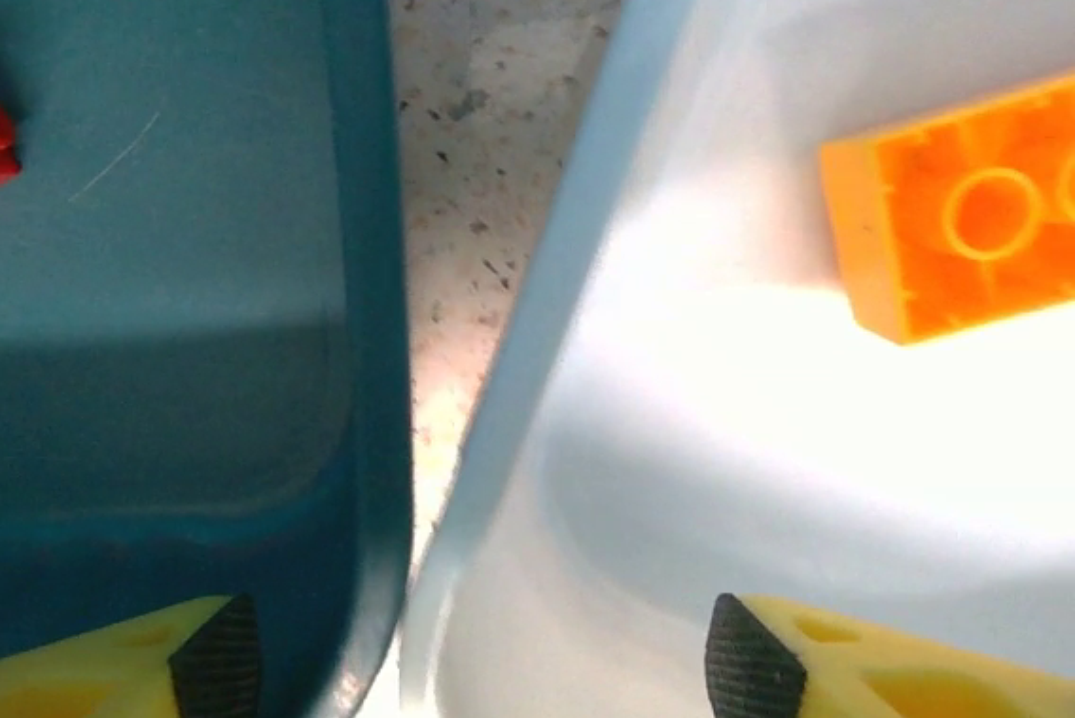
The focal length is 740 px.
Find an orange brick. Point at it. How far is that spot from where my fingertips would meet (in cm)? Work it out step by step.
Where the fingertips would meet: at (483, 633), depth ≈ 9.3 cm
Orange brick: at (951, 207), depth ≈ 10.5 cm
Forward = object depth - fingertip depth = 10.5 - 9.3 = 1.2 cm
Right of the fingertips ≈ 6.7 cm
Down from the fingertips ≈ -5.6 cm
Straight-line distance = sqrt(forward^2 + right^2 + down^2) = sqrt(1.2^2 + 6.7^2 + (-5.6)^2) = 8.8 cm
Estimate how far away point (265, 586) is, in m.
0.13
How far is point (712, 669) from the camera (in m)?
0.09
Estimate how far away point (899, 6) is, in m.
0.12
